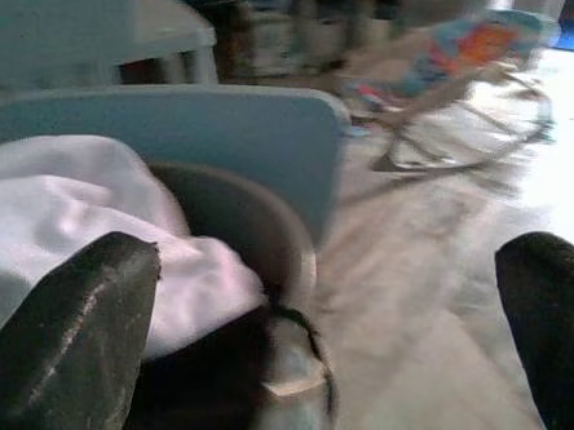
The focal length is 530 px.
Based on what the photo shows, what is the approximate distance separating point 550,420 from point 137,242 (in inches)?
2.98

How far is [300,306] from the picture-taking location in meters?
0.348

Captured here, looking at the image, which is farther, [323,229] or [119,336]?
[323,229]

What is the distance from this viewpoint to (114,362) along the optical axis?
7.9cm

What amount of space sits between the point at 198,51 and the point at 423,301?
0.786 meters

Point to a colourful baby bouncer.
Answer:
(457, 51)

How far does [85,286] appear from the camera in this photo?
7.4 centimetres

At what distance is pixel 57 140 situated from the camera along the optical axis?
15.56 inches

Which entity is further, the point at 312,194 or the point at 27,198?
the point at 312,194

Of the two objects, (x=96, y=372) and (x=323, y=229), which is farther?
(x=323, y=229)

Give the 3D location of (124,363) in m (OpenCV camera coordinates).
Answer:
(-0.026, 0.024, 0.084)

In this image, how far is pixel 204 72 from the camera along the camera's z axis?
1306 millimetres

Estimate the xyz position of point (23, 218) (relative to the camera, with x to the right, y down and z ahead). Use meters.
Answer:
(-0.153, 0.002, 0.304)

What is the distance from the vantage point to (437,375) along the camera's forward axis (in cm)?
95.5

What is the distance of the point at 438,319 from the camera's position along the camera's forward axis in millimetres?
1061

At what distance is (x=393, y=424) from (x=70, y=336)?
91.3 cm

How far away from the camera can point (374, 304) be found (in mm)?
1101
